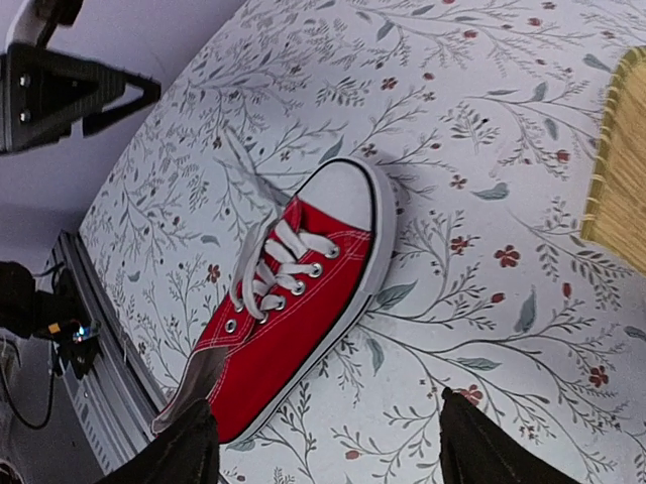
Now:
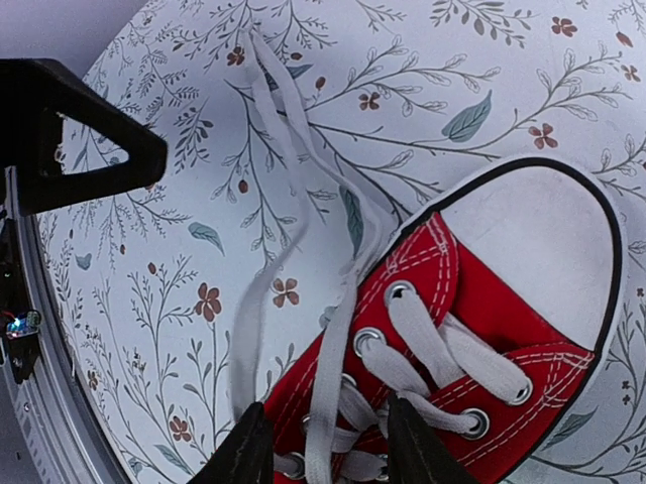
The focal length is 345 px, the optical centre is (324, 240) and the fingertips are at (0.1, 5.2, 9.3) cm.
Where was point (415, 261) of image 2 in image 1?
[286, 212]
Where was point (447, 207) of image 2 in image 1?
[300, 190]
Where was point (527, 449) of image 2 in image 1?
[352, 286]
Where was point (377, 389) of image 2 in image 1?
[274, 262]
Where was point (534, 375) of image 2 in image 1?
[338, 243]
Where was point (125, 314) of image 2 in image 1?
[165, 297]
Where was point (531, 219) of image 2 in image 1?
[327, 183]
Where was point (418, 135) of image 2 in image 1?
[307, 168]
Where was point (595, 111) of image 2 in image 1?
[401, 127]
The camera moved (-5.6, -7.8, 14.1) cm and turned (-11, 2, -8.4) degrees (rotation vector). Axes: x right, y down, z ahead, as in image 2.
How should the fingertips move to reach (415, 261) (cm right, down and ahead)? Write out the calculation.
Same point in image 1: (286, 212)
Lens distortion: small
Without the rotation = (286, 212) rotated by (11, -2, 8.4) degrees = (282, 137)
Parallax in x = 282 - 415 = -133 px
Pixels from centre = 282 - 324 = -42 px
Depth = (focal length · move right - pixels from centre · move ahead) / parallax = (345 · (-5.6) - (-42) · 14.1) / (-133) = (-1932 - (-592.2)) / (-133) = -1339.8 / (-133) = 10.1 cm
Right of the camera = (x - centre x) · depth / focal length = (415 - 324) · 10.1 / 345 = 2.7 cm
Down from the camera = (y - centre y) · depth / focal length = (261 - 240) · 10.1 / 345 = 0.6 cm
Offset = (right, down, depth) - fingertips = (2.7, 0.6, 10.1) - (0.1, 5.2, 9.3) = (2.6, -4.6, 0.8) cm
If I closed now, would that point be between the fingertips? no
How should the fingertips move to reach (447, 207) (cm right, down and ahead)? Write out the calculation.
Same point in image 1: (300, 190)
Lens distortion: small
Without the rotation = (300, 190) rotated by (11, -2, 8.4) degrees = (299, 115)
Parallax in x = 299 - 447 = -148 px
Pixels from centre = 299 - 324 = -25 px
Depth = (focal length · move right - pixels from centre · move ahead) / parallax = (345 · (-5.6) - (-25) · 14.1) / (-148) = (-1932 - (-352.5)) / (-148) = -1579.5 / (-148) = 10.7 cm
Right of the camera ≈ 4.0 cm
Down from the camera ≈ -1.1 cm
Offset = (right, down, depth) - fingertips = (4.0, -1.1, 10.7) - (0.1, 5.2, 9.3) = (3.9, -6.3, 1.4) cm
If I closed now, would that point be between the fingertips? no
